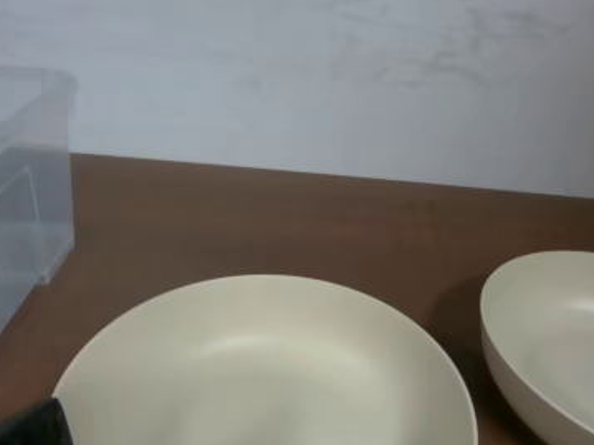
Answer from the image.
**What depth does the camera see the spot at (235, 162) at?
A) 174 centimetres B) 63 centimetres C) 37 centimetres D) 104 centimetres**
B

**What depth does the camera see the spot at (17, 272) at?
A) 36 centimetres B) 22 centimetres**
A

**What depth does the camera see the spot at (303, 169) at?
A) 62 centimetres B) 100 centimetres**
A

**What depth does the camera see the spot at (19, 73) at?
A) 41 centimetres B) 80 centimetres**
A

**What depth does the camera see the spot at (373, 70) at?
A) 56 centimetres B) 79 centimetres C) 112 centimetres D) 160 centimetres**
A

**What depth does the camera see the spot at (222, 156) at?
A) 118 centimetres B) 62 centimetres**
B

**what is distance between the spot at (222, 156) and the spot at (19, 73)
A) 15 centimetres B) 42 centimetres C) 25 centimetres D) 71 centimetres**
C

